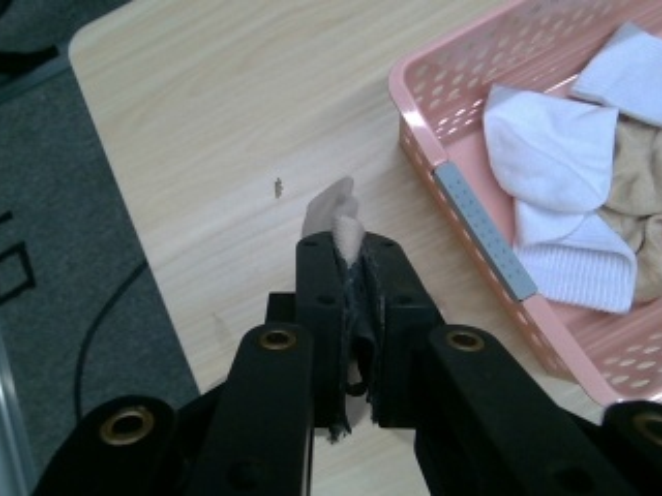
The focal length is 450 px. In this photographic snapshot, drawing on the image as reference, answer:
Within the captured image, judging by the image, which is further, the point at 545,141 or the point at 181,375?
the point at 181,375

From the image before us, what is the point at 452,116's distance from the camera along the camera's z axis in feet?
1.062

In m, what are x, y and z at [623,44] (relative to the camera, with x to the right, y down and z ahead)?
(0.202, -0.141, 0.320)

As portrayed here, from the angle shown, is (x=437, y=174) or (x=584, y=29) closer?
(x=437, y=174)

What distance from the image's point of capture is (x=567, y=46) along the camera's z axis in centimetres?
32.8

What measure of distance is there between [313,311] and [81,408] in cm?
105.4

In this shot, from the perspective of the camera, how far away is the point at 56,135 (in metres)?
1.076

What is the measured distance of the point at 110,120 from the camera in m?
0.357

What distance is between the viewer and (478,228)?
0.754ft

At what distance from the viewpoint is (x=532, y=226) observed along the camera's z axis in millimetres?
292

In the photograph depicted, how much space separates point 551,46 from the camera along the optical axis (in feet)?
1.052

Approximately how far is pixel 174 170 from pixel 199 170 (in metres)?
0.020

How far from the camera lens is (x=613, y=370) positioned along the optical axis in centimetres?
25.2

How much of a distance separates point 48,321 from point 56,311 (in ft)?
0.096

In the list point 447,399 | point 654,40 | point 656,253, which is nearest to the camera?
point 447,399

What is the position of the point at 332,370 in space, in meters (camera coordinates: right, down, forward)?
(0.000, 0.022, 0.082)

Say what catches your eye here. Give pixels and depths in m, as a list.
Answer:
- basket [489,234]: 0.228 m

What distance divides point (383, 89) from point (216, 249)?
0.570ft
